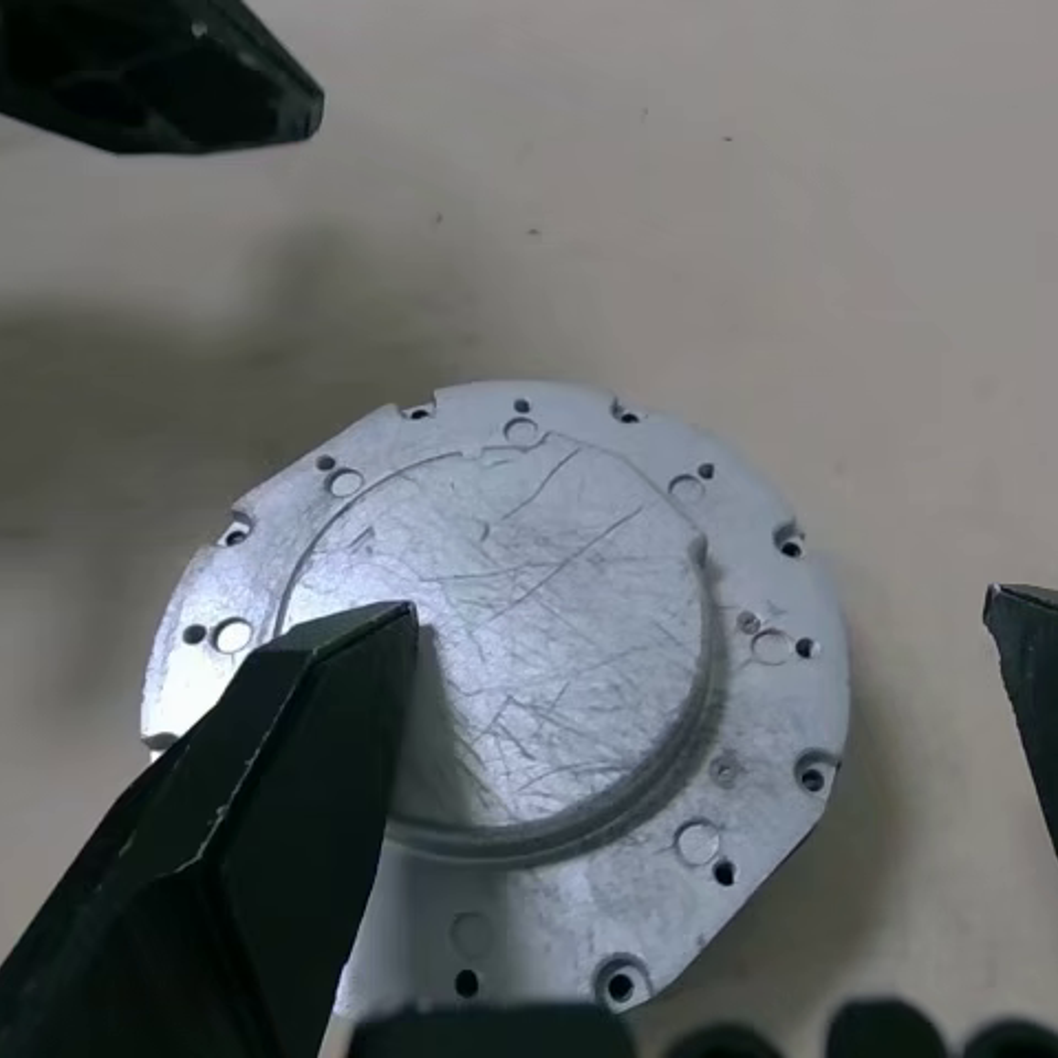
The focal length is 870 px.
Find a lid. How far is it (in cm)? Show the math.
Pixel: (514, 662)
Edge pixels: (337, 434), (694, 962)
Span in the image = √((694 - 337)² + (962 - 434)²) = 637 px
True span ≈ 8.0 cm
Depth = focal length × true span / span in the image = 870 × 8.0 / 637 = 10.9 cm
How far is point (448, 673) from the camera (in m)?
0.101
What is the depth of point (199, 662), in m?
0.105
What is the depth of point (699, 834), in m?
0.094
